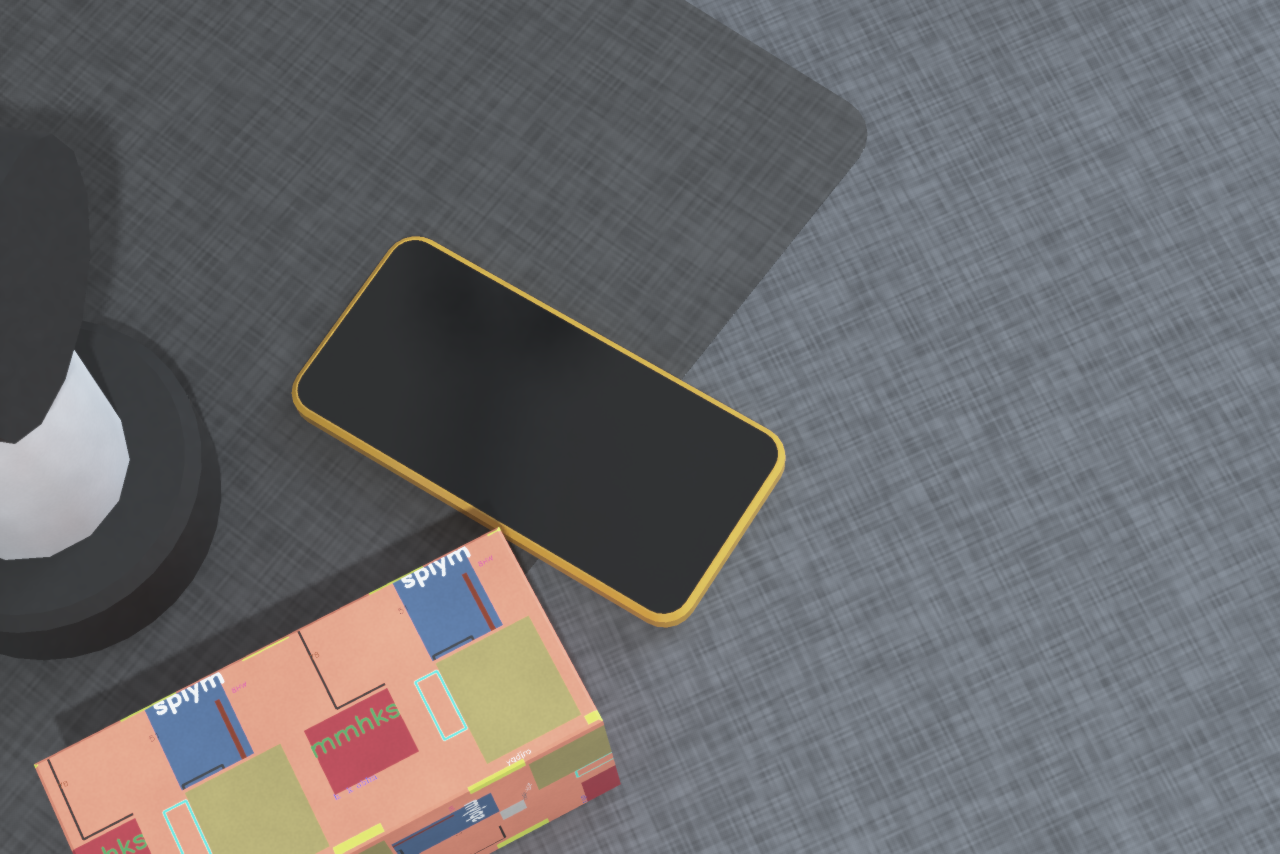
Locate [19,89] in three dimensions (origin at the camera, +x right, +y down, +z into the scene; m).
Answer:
(-0.201, -0.109, 0.839)

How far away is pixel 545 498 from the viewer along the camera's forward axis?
2.511ft

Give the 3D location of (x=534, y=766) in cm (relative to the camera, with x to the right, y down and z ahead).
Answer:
(-2.8, 8.9, 68.2)

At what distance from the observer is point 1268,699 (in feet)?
2.42

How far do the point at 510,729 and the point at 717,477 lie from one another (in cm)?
12.3

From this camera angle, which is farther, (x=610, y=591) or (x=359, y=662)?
(x=610, y=591)

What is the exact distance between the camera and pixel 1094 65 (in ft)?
2.68

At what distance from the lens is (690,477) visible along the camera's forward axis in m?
0.77

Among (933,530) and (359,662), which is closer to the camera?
(359,662)

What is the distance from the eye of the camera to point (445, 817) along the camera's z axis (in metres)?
0.68

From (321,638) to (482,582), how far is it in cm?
4.5

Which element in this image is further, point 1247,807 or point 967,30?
point 967,30

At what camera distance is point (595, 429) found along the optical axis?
0.77 metres

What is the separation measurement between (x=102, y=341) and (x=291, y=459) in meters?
0.07

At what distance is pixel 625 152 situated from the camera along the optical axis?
816 mm

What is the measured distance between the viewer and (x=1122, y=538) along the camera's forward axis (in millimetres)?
759

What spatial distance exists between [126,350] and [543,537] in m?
0.14
